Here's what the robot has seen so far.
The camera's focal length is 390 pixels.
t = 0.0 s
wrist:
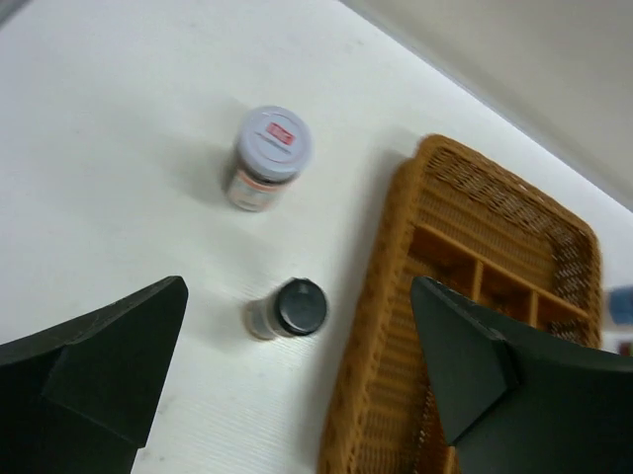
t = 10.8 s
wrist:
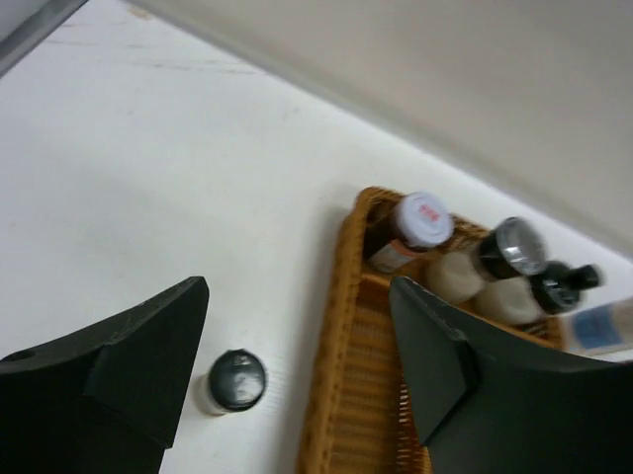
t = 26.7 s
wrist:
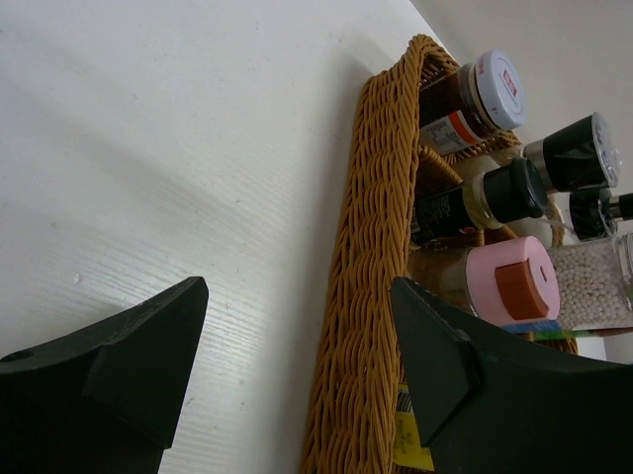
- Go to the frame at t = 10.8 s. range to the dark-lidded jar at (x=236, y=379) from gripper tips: 14.5 cm
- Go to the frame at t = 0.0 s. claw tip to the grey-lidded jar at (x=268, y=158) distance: 18.1 cm
